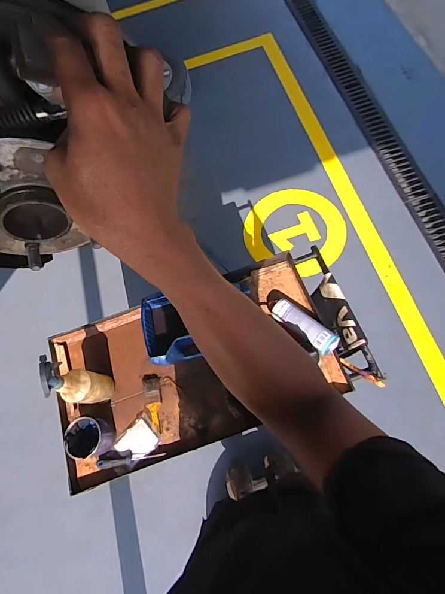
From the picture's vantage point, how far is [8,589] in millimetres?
1510

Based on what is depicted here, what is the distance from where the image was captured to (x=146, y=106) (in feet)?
0.75

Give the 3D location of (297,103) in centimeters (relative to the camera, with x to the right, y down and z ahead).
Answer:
(51.3, -131.9, 228.9)

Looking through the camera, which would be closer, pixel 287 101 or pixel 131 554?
pixel 131 554

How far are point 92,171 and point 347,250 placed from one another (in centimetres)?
194.7

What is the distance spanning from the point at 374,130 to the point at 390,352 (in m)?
1.39

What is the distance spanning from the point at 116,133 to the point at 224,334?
0.18 m

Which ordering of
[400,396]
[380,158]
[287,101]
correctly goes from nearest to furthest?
[400,396], [380,158], [287,101]

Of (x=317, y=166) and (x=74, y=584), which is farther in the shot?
(x=317, y=166)

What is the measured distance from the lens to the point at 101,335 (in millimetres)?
1050

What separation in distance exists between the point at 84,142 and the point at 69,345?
94.9 cm

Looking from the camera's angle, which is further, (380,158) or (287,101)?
(287,101)

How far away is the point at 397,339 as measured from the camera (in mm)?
1807

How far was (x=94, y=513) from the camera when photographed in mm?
1673

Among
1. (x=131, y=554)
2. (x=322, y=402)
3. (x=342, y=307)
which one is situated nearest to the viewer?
(x=322, y=402)

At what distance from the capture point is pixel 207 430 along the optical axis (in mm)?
937

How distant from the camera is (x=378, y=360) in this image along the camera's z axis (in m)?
1.92

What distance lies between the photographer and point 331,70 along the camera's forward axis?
238.9cm

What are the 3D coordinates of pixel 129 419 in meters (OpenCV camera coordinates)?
(-0.268, 0.353, 0.966)

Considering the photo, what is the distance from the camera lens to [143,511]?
1588 mm

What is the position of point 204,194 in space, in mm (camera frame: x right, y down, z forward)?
(-112, -645, 2118)

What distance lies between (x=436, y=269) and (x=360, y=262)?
413 mm

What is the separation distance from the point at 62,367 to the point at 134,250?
0.93m
